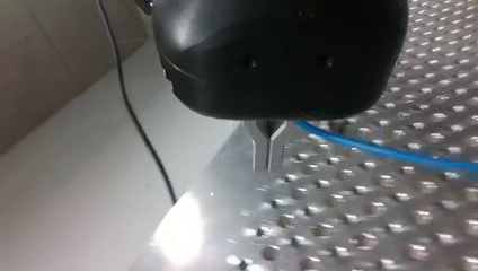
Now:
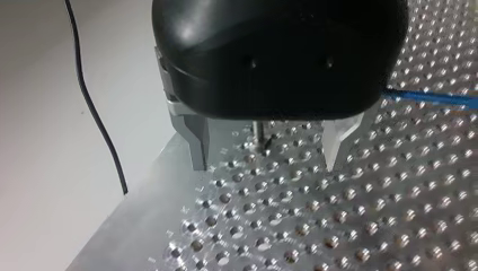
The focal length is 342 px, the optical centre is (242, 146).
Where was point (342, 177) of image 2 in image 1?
[453, 151]
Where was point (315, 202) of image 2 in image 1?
[423, 183]
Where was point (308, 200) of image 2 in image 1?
[412, 183]
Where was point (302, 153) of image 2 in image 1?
[389, 132]
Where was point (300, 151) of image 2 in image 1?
[385, 132]
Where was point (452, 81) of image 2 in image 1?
out of view
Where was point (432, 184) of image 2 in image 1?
out of view
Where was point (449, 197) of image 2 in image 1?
out of view
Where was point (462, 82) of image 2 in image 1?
out of view
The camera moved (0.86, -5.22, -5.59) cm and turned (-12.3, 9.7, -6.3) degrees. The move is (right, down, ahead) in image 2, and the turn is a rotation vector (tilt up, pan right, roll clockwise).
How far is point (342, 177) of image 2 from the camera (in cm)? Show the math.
In image 1: (453, 151)
Lens distortion: small
Without the rotation = (453, 151) rotated by (12.3, -9.7, 6.3) degrees = (384, 98)
Parallax in y = 98 - 177 = -79 px
Pixels from centre = 98 - 146 = -48 px
Depth = (focal length × move down - pixels from centre × move ahead) / parallax = (342 × (-5.22) - (-48) × (-5.59)) / (-79) = (-1785.24 - 268.32) / (-79) = -2053.56 / (-79) = 26.0 cm
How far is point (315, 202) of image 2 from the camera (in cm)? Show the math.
In image 1: (423, 183)
Lens distortion: small
Without the rotation = (423, 183) rotated by (12.3, -9.7, 6.3) degrees = (353, 124)
Parallax in y = 124 - 202 = -78 px
Pixels from centre = 124 - 146 = -22 px
Depth = (focal length × move down - pixels from centre × move ahead) / parallax = (342 × (-5.22) - (-22) × (-5.59)) / (-78) = (-1785.24 - 122.98) / (-78) = -1908.22 / (-78) = 24.5 cm
